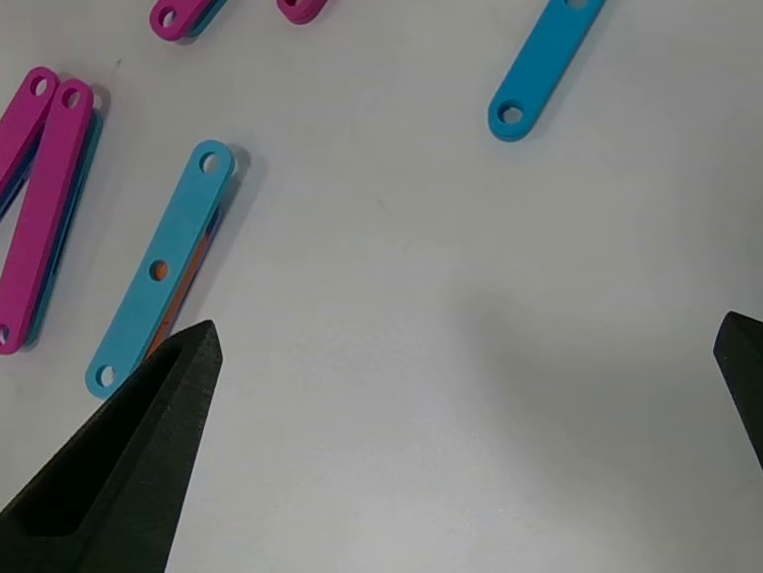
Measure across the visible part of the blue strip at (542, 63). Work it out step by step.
Actual size ≈ 1.9 cm
Edges: (520, 51), (562, 75)
Apparent size = √((562 - 520)² + (75 - 51)²) = 48 px
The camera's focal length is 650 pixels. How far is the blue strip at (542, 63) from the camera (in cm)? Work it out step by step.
Distance from the camera = focal length · actual size / apparent size = 650 · 1.9 / 48 = 25.7 cm
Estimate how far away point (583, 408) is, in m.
0.236
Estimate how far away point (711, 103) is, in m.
0.236
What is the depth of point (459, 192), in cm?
25.6
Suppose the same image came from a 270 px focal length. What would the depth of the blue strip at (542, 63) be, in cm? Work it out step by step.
Distance from the camera = focal length · actual size / apparent size = 270 · 1.9 / 48 = 10.7 cm
